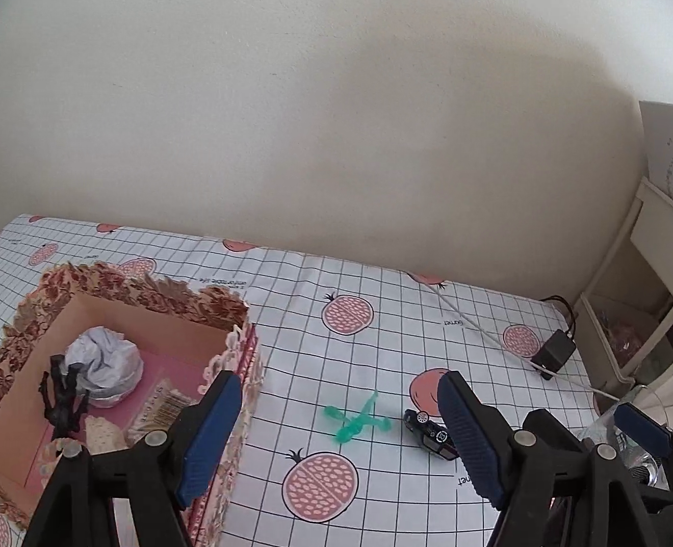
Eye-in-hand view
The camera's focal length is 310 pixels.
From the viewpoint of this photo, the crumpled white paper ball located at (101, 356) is 0.234 metres away.
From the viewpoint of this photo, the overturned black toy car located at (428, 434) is 0.246 metres away.
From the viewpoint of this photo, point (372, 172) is 0.449 metres away.
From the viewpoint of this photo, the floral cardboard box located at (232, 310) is 0.237 metres away.
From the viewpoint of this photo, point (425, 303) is 0.422 metres away.
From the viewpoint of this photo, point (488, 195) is 0.437 metres away.
